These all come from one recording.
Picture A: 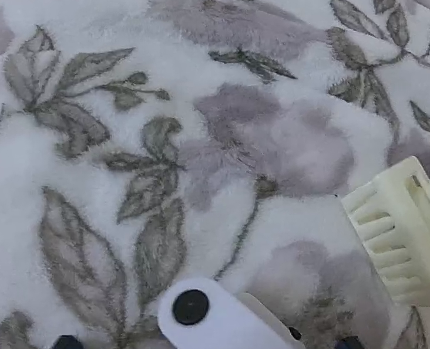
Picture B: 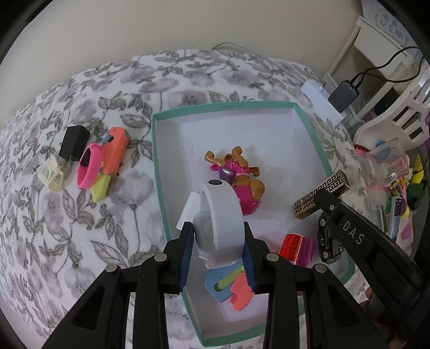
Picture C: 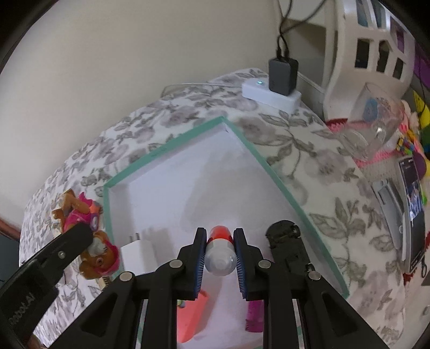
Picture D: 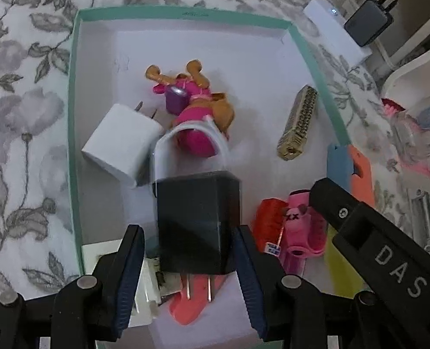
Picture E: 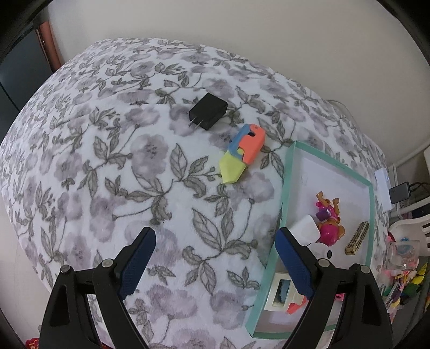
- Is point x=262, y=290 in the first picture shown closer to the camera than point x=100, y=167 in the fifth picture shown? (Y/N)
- Y.
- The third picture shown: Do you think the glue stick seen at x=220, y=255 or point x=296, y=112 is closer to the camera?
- The glue stick seen at x=220, y=255.
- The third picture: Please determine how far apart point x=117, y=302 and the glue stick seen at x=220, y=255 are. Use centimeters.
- 6.2 centimetres.
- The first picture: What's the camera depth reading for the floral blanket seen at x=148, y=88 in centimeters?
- 14.2 centimetres.
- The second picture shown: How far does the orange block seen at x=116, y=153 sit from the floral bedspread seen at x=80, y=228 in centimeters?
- 11.6 centimetres.
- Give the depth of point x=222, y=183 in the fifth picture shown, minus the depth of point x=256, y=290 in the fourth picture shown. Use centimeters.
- 14.4 centimetres.
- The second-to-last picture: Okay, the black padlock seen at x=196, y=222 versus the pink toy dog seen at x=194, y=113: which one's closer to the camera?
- The black padlock.
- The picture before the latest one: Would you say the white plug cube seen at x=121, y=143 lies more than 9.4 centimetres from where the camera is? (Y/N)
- Y.
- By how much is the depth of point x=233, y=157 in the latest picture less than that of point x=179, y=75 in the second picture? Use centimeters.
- 3.6 centimetres.
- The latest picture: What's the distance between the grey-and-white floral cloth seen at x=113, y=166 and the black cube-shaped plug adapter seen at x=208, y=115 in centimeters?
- 16.4 centimetres.
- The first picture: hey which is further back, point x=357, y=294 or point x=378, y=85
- Point x=378, y=85.
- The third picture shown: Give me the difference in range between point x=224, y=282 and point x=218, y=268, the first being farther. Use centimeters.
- 7.1 centimetres.
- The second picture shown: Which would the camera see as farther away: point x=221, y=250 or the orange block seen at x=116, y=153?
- The orange block seen at x=116, y=153.
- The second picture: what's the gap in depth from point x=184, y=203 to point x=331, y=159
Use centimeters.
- 4.8 centimetres.
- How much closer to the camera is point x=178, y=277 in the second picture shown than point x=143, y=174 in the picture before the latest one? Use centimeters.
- 9.9 centimetres.
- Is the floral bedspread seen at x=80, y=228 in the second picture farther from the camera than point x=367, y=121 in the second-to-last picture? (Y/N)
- N.
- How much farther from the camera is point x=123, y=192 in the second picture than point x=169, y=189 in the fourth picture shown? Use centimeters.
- 6.1 centimetres.
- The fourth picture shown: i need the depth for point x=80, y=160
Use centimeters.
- 17.1 centimetres.
